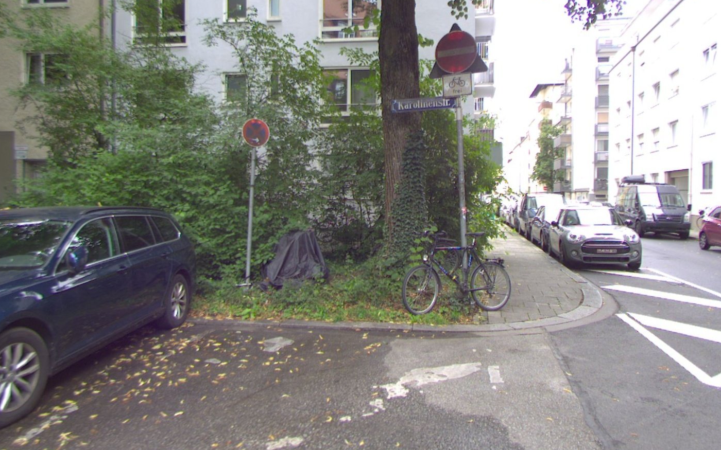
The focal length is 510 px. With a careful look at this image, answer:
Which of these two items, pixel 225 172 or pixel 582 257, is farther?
pixel 582 257

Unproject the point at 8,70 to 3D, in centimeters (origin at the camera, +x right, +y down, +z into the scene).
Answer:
(-1214, -514, 1730)

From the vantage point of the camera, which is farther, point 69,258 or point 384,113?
point 384,113

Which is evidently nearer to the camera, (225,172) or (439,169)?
(225,172)

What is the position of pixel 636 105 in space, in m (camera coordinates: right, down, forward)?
(20.39, -8.54, 37.62)

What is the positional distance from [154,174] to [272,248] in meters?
2.41

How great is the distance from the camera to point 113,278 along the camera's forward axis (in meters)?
4.72

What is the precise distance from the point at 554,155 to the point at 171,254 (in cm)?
7844

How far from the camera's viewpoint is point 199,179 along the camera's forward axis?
327 inches

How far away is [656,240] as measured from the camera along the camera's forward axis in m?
19.1

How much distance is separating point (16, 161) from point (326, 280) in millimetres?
15185

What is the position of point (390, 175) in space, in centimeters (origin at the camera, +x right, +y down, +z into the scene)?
(45, -74, 774)

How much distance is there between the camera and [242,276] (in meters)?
8.02

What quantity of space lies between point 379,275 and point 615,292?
4.02 metres

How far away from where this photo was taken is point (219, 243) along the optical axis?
311 inches

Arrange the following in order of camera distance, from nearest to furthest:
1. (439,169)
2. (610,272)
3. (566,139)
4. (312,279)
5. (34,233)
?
(34,233) < (312,279) < (439,169) < (610,272) < (566,139)

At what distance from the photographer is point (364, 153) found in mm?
10387

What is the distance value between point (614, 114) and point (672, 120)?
47.9ft

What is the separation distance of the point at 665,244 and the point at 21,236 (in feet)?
61.0

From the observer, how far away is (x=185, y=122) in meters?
8.96

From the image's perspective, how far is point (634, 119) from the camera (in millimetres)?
38005

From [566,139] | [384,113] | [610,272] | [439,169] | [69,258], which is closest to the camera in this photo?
[69,258]

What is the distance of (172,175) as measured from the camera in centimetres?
865
